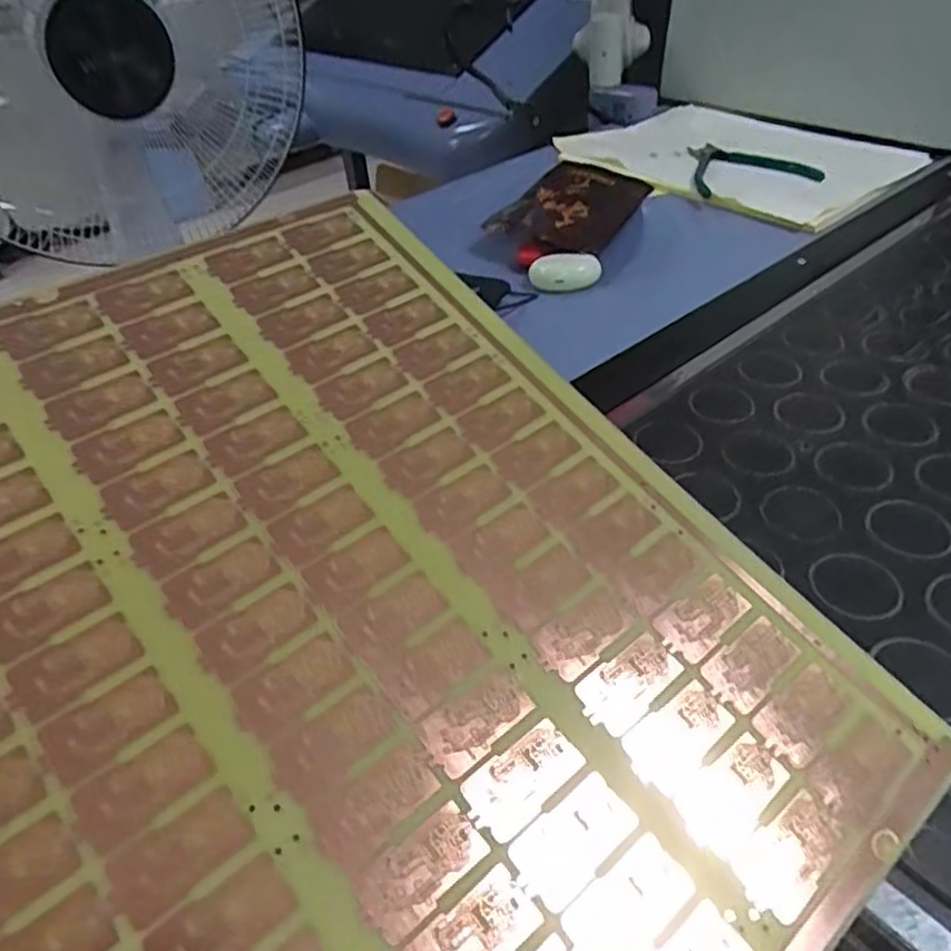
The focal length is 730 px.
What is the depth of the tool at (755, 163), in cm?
74.5
